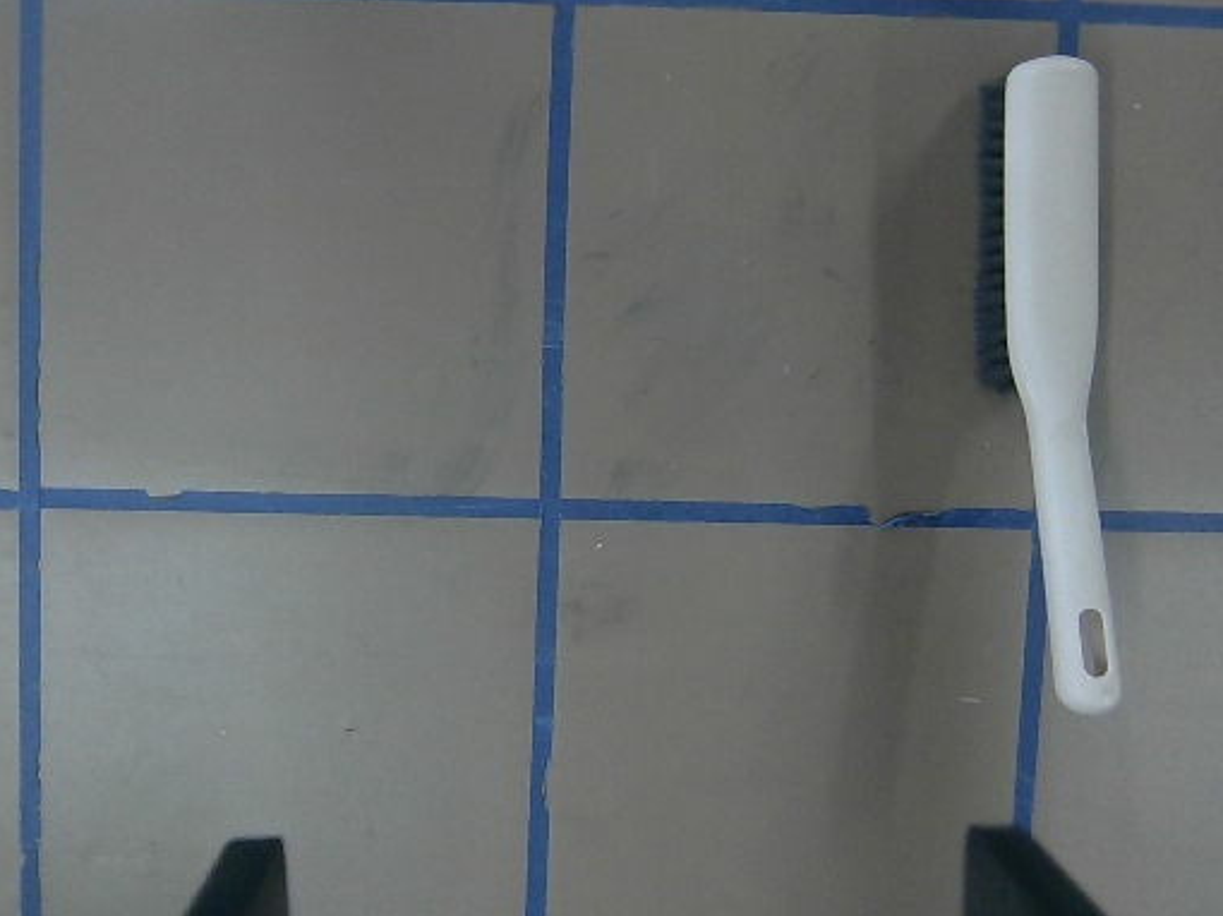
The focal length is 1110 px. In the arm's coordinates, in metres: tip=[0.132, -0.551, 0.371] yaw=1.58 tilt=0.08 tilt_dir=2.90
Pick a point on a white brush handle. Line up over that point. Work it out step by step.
White brush handle: pixel (1051, 94)
Going straight down, the gripper lands at: (550, 565)
Gap right in the picture: about 0.221 m
Gap up in the picture: about 0.209 m
Picture right, in the arm's axes = (cos(yaw), sin(yaw)) = (cos(1.58), sin(1.58)) = (-0.009, 1.000)
Picture up, in the arm's axes = (-sin(yaw), cos(yaw)) = (-1.000, -0.009)
Move = gap right * picture right + gap up * picture up = 0.221 * (-0.009, 1.000) + 0.209 * (-1.000, -0.009) = (-0.211, 0.219) m
Goal = tip + move = (0.132, -0.551) + (-0.211, 0.219) = (-0.079, -0.332) m
Length of the move = sqrt((-0.211)^2 + 0.219^2) = 0.304 m
Already lined up (within 0.02 m)? 0.304 >= 0.02, so no
